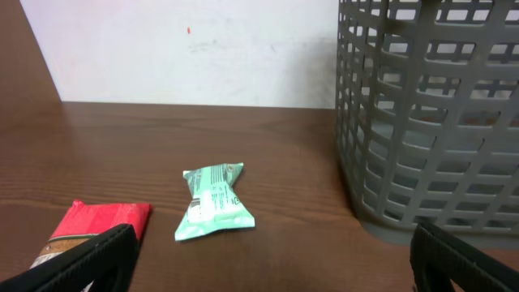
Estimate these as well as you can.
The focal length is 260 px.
Right now, the dark grey basket at (x=427, y=96) is 16.8 cm from the gripper tips.
In the pointing direction, the distance still to close between the jaws and the mint-green packet at (x=216, y=212) is 16.3 cm.
Measured left/right from the fingertips, the mint-green packet at (x=216, y=212) sits 4.9 cm to the left.
